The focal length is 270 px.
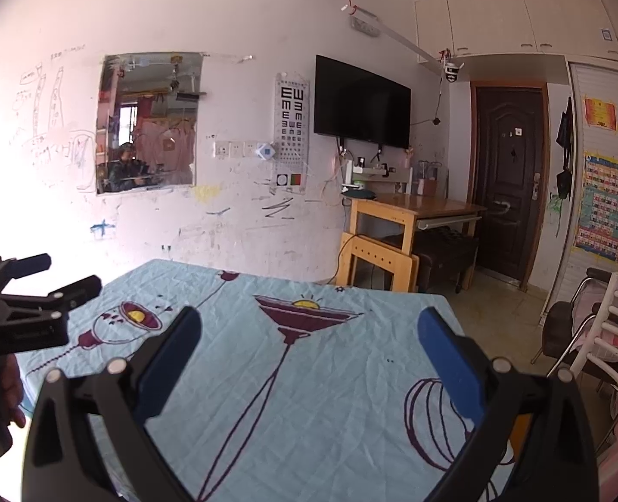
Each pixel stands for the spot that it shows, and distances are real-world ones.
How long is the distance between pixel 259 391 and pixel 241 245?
4.668 feet

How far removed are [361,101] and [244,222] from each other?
1.174m

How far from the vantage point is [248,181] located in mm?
1493

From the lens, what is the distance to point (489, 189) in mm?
2224

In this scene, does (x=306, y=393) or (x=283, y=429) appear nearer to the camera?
(x=283, y=429)

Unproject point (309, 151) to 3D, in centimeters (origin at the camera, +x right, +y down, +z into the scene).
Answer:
(0.3, -64.2, 163.1)

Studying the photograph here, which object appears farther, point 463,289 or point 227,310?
point 463,289

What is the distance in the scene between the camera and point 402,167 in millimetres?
2073

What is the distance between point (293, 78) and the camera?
1.406 meters

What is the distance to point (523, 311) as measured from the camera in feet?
5.283

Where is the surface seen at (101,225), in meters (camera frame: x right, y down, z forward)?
(-1.112, -0.119, 1.098)

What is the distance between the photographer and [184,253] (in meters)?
1.412

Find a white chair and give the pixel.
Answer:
(607,354)

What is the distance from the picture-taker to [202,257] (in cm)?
147.7

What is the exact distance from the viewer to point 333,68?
1.457m

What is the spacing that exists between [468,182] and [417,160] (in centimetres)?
71.6

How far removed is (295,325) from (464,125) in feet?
9.503

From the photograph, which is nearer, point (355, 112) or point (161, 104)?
point (161, 104)
